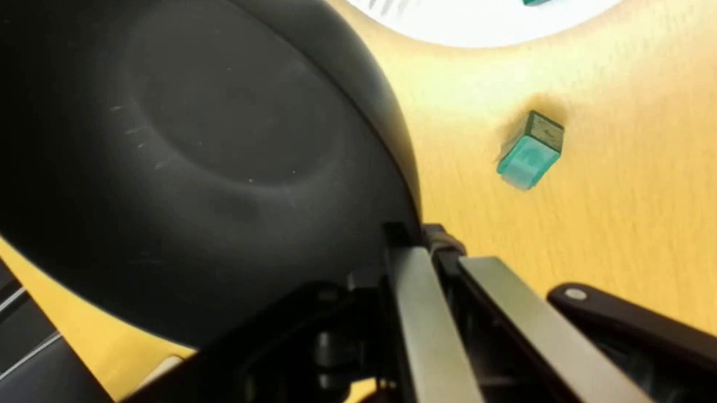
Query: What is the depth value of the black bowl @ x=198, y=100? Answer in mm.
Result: 200 mm
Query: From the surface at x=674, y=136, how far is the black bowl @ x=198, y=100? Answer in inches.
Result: 10.8 in
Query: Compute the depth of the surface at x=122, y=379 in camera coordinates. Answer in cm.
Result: 83.2 cm
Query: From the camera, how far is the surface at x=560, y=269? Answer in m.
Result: 0.408 m
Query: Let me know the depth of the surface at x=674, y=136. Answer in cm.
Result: 32.6 cm
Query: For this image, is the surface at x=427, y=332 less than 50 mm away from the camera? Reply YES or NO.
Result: NO
